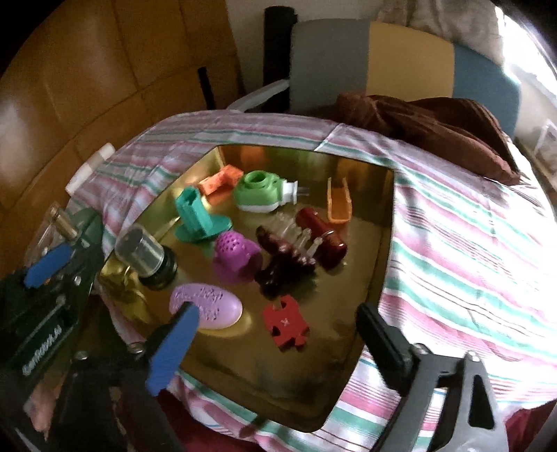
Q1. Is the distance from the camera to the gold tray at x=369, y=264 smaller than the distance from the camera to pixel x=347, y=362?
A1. No

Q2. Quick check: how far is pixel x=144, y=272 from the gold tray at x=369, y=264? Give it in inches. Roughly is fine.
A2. 9

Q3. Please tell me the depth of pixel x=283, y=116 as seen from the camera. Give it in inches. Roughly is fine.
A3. 19

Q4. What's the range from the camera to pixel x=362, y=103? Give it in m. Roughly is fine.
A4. 0.37

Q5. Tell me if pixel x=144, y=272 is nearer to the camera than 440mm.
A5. Yes

